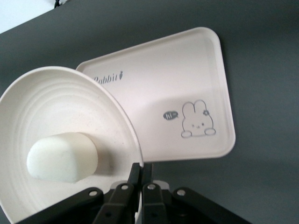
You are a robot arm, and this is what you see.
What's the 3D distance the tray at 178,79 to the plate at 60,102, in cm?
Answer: 21
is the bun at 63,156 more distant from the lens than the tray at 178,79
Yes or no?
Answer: No.
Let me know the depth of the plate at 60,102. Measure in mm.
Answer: 188
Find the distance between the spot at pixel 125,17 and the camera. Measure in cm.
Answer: 36
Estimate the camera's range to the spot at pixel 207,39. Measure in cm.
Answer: 31
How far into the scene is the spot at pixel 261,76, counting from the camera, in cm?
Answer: 28
